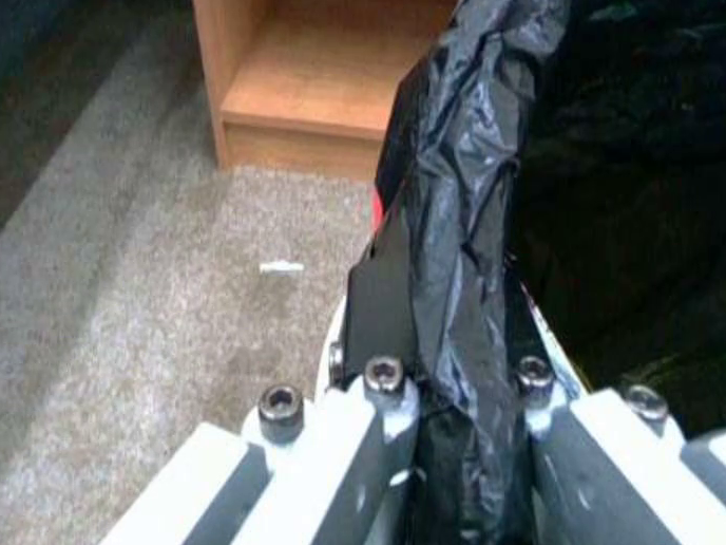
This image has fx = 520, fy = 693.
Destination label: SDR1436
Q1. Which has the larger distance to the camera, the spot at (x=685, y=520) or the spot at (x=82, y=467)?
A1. the spot at (x=82, y=467)

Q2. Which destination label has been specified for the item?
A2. The label is SDR1436.

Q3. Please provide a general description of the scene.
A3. A gripper with pale jaws and metal bolts is positioned at crumpled, shiny black plastic. Beyond it, a light wooden furniture unit stands on a greyish-beige carpet. A small white object lies on the floor to the left.

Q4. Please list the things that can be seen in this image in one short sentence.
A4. The image shows a robotic gripper, shiny black plastic, a wooden furniture unit, a carpeted floor and a small white object.

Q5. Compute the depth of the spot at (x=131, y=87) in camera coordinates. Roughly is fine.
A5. 0.78 m

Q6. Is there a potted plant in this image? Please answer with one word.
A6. No

